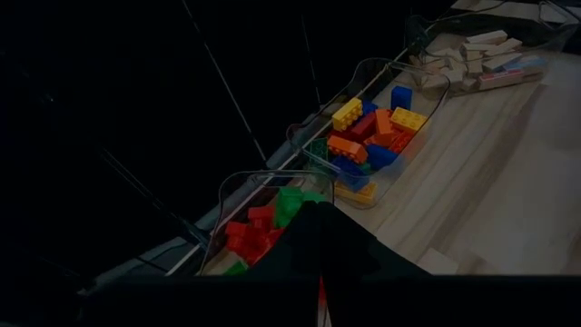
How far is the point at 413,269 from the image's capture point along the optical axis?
61mm

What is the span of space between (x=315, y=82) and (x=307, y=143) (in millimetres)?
1433

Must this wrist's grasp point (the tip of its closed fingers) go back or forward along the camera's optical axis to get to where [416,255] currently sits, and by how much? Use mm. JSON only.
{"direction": "forward", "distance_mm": 308}

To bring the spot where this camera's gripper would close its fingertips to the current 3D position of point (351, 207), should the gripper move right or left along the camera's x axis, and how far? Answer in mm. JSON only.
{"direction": "right", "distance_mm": 88}

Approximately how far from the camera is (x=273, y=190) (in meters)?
0.526

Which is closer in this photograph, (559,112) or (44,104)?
(559,112)

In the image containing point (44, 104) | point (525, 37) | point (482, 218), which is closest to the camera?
point (482, 218)

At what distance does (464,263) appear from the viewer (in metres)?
0.396

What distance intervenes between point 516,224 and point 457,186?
9.3 centimetres

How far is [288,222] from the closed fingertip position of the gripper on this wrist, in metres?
0.345

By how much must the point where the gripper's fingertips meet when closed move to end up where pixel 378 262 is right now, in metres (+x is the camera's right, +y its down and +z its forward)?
(0.008, 0.001, -0.047)

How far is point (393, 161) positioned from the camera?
1.622 feet

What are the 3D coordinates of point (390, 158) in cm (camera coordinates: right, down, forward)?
(16.5, -1.4, 49.5)

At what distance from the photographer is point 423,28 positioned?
0.689 meters

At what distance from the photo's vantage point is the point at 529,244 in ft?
1.291

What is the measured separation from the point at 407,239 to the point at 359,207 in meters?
0.089

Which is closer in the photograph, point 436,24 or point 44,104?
point 436,24

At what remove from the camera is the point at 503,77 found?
1.891 ft

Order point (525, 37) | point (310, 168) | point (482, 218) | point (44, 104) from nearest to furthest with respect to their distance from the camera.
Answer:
1. point (482, 218)
2. point (310, 168)
3. point (525, 37)
4. point (44, 104)

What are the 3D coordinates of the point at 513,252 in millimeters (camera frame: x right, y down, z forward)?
(297, 116, 391)

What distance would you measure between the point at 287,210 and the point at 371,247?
1.229 feet

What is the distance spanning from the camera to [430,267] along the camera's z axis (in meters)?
0.403

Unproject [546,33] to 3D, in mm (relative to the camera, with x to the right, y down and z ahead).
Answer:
(548, -289, 629)

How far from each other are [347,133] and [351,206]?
14.1 centimetres

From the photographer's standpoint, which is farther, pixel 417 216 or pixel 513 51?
pixel 513 51

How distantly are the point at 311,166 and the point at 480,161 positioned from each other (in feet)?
0.935

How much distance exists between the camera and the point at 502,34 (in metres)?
0.640
